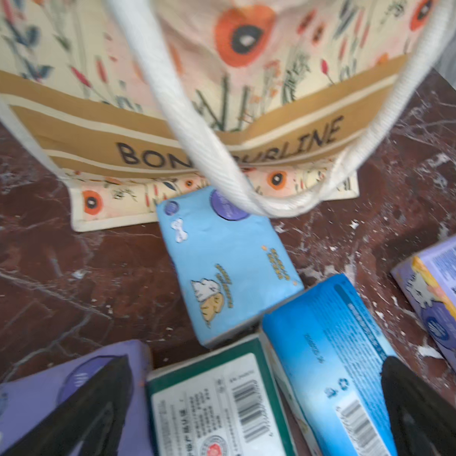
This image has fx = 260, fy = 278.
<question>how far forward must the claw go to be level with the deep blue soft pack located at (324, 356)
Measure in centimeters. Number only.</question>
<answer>7.1</answer>
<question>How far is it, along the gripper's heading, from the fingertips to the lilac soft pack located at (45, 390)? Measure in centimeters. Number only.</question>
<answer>4.2</answer>
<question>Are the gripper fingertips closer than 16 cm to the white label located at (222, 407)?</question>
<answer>yes</answer>
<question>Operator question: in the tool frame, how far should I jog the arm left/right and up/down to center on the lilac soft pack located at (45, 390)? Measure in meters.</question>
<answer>left by 0.140, then down by 0.078</answer>
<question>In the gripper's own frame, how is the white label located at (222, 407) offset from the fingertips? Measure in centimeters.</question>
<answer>left by 2.5, then down by 10.0, then forward by 4.5</answer>
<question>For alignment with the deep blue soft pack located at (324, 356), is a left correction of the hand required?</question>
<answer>no</answer>
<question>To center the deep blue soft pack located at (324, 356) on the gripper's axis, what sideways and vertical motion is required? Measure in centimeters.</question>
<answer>right by 5.1, then down by 8.4</answer>
